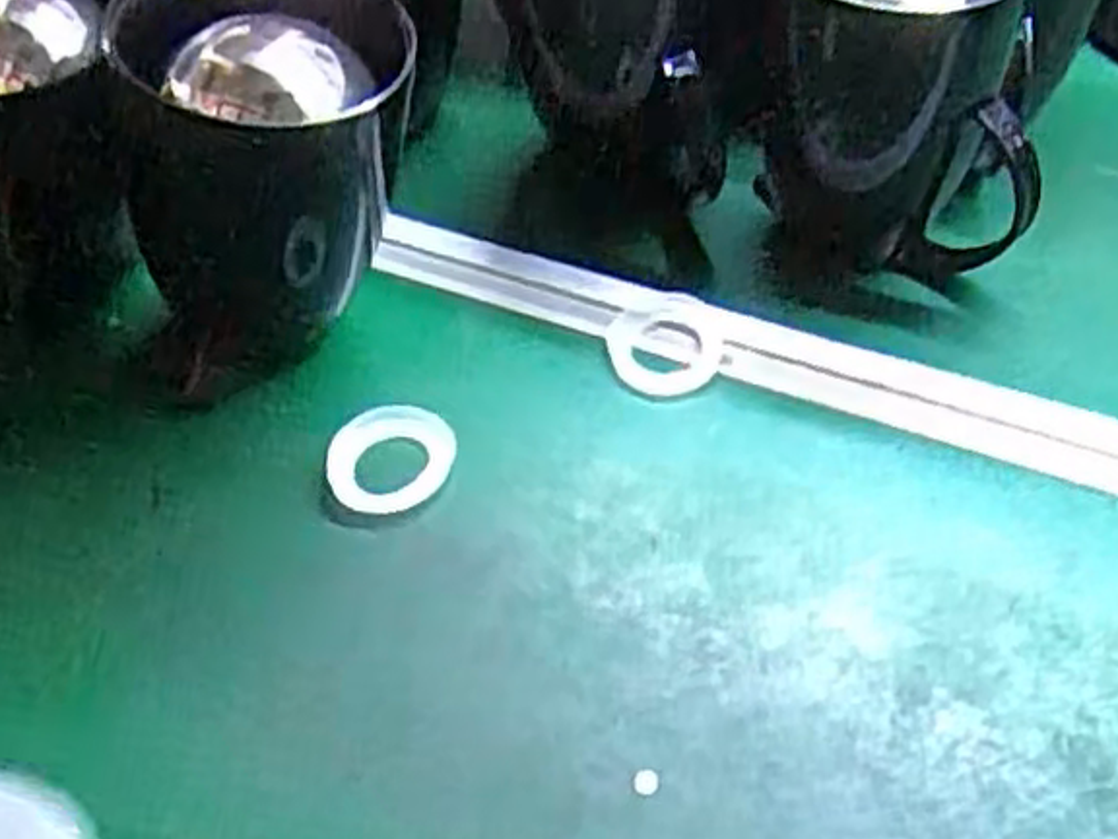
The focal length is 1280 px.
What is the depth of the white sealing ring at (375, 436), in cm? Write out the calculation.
Endpoints: (323, 461), (455, 460)
True size ≈ 6.3 cm
Size in pixels = √((455 − 323)² + (461 − 460)²) = 132 px
Distance from the camera = focal length × true size / size in pixels = 1280 × 6.3 / 132 = 61.1 cm
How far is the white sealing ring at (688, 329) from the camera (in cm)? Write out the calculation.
Endpoints: (605, 350), (724, 350)
True size ≈ 6.3 cm
Size in pixels = 724 − 605 = 119 px
Distance from the camera = focal length × true size / size in pixels = 1280 × 6.3 / 119 = 67.8 cm
